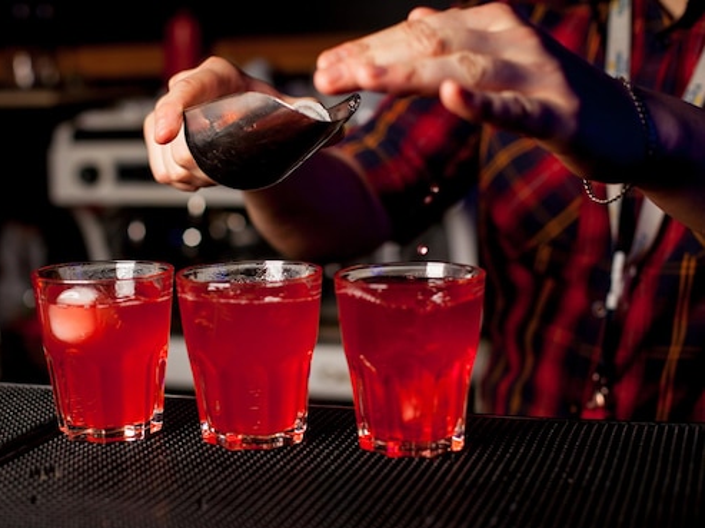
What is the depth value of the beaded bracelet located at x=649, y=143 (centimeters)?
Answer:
92.4
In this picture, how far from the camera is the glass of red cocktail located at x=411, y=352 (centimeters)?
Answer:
92.5
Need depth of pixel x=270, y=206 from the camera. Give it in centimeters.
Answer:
133.0
